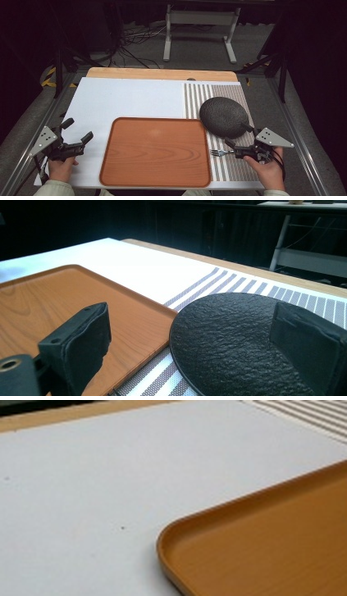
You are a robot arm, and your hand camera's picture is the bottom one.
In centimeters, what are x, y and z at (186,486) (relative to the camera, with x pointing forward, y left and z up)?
(33.5, -1.0, 1.0)

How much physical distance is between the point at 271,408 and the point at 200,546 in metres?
0.325

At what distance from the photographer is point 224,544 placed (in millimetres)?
268

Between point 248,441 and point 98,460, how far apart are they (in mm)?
166

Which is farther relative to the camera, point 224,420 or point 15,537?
point 224,420

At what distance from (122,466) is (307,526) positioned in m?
0.165

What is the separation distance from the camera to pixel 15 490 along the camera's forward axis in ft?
1.014

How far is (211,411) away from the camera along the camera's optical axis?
50.5cm

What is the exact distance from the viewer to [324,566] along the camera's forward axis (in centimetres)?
25.8

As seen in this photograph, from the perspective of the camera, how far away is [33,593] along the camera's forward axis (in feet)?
0.721

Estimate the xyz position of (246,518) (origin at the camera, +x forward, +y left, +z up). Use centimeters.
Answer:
(29.4, -5.2, -1.5)

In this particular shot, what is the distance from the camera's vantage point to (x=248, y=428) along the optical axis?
1.516 ft

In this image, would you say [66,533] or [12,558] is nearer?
[12,558]

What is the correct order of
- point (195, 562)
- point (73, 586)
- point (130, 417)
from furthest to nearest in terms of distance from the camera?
point (130, 417)
point (195, 562)
point (73, 586)

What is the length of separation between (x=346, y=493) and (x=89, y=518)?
213 millimetres

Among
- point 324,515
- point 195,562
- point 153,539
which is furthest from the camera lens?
point 324,515

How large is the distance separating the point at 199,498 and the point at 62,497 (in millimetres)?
108

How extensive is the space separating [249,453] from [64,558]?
22.9cm

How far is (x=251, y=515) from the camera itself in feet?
0.981

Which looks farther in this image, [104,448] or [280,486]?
[104,448]

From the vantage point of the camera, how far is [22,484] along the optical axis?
31.7cm

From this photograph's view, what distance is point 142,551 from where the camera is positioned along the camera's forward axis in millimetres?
259

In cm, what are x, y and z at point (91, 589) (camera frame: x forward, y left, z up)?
(22.6, 4.7, -5.2)
